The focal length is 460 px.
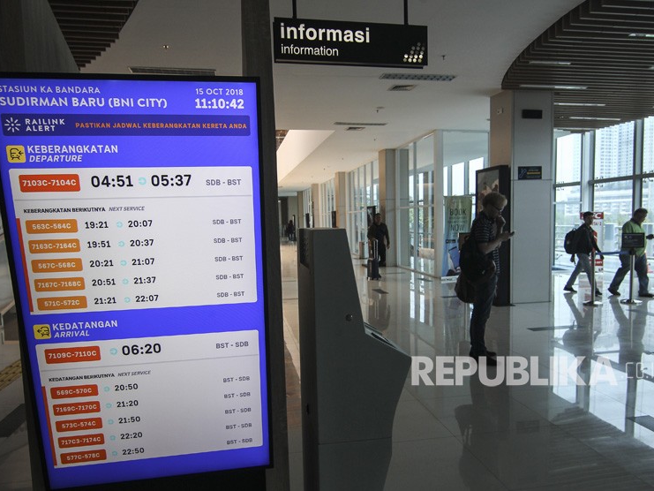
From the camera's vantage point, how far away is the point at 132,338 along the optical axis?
1425mm

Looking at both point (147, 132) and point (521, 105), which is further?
point (521, 105)

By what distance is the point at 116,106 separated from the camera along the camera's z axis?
1.35 m

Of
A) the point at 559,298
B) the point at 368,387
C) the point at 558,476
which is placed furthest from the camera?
the point at 559,298

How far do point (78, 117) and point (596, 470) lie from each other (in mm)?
3329

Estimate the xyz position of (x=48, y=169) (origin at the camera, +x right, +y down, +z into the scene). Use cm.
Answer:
(-78, -21, 133)

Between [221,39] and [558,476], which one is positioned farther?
[221,39]

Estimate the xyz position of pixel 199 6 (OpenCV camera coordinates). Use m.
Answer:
(-1.32, -2.47, 4.84)

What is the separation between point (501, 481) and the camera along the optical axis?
2.74 meters

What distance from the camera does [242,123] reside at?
1.41m

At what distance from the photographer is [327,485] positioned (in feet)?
5.78

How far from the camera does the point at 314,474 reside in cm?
183

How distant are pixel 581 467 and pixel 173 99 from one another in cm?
313

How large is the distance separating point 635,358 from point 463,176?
11450mm

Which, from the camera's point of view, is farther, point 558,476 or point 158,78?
point 558,476

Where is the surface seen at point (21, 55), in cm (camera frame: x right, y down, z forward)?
(-91, -57, 141)

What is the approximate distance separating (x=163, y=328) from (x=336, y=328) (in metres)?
0.61

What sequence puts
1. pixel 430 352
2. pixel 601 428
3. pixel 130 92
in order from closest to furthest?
pixel 130 92 < pixel 601 428 < pixel 430 352

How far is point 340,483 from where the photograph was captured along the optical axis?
1.76 meters

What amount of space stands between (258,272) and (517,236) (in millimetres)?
7907

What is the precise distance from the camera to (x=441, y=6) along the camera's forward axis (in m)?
4.93

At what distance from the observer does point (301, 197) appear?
1904 inches

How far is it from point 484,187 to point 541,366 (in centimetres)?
468
